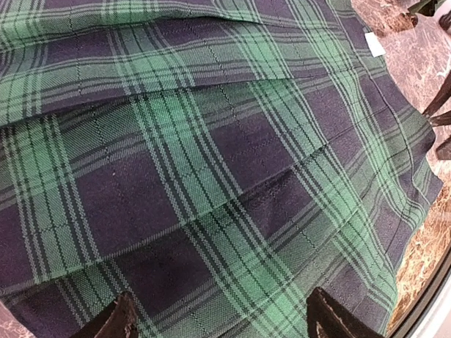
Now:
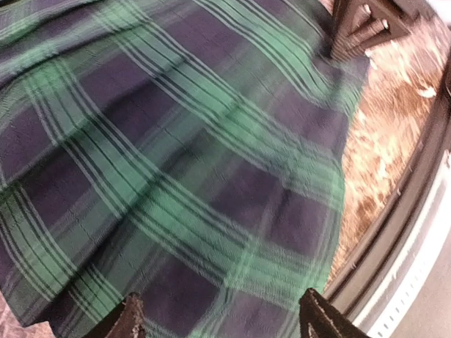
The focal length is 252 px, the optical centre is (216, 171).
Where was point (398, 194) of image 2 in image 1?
[424, 291]
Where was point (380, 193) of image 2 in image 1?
[414, 291]
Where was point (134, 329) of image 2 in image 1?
on the gripper
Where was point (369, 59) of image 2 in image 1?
[437, 174]
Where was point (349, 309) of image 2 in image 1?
out of view
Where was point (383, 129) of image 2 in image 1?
[430, 239]
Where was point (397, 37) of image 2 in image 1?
out of view
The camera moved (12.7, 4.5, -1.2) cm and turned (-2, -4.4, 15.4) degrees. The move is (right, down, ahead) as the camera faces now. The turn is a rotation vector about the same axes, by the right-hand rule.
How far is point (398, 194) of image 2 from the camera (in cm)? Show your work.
In image 1: (424, 291)
Lens distortion: too large to triangulate
Estimated depth ≈ 21.8 cm
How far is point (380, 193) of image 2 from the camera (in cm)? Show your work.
In image 1: (414, 291)
Lens distortion: too large to triangulate
Estimated depth ≈ 21.3 cm
